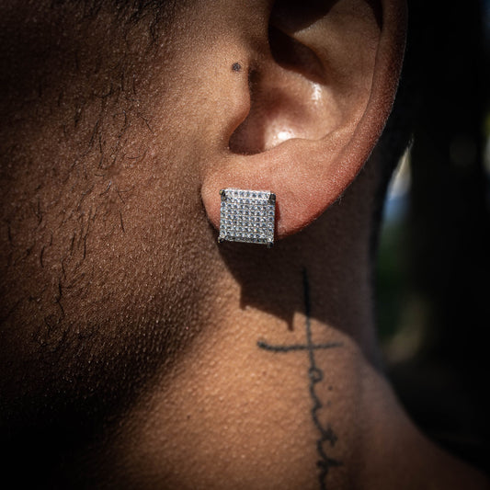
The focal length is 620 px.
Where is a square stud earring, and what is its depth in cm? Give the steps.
Position in the image: (247, 216)
Endpoints: (220, 194), (273, 232)
Span in pixels = √((273 - 220)² + (232 - 194)²) = 65 px
Physical span ≈ 1.3 cm
Distance from the camera = focal length · physical span / span in pixels = 620 · 1.3 / 65 = 12.4 cm
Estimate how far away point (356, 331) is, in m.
0.149
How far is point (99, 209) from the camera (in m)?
0.118
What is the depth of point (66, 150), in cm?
11.5
